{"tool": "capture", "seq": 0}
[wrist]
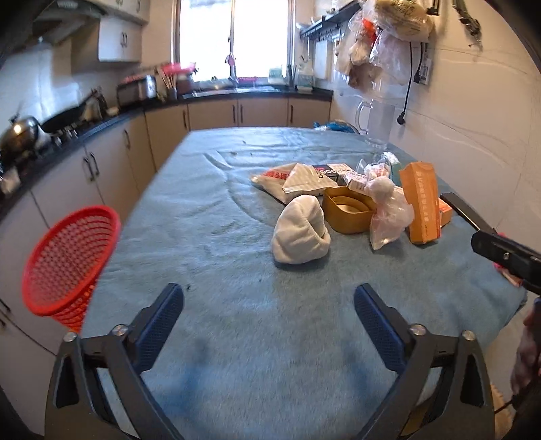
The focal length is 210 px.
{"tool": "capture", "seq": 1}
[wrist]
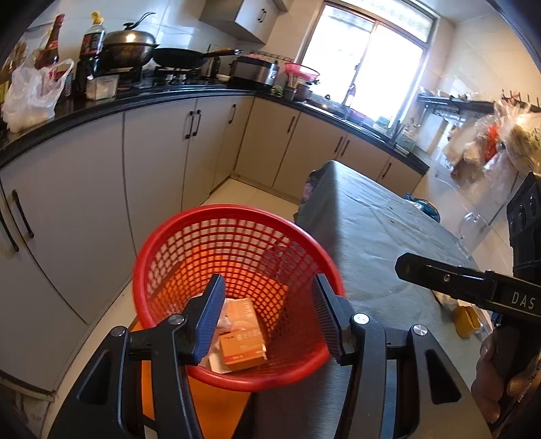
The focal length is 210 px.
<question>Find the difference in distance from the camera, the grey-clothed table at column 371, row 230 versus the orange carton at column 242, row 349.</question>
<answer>100 millimeters</answer>
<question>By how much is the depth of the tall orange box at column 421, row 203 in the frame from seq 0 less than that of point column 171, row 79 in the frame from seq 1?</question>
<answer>414 millimeters</answer>
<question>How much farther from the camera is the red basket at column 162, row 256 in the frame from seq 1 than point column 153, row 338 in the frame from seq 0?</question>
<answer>126 millimeters</answer>
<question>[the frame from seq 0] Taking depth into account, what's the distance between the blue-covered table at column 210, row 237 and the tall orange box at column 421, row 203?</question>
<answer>264 millimeters</answer>
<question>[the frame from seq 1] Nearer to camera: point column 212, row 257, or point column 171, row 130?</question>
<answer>point column 212, row 257</answer>
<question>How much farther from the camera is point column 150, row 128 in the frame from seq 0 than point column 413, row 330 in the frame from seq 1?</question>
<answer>1217 millimeters</answer>
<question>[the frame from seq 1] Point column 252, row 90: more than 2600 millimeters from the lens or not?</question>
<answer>no</answer>
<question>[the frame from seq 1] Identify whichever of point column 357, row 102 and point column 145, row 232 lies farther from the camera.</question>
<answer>point column 357, row 102</answer>
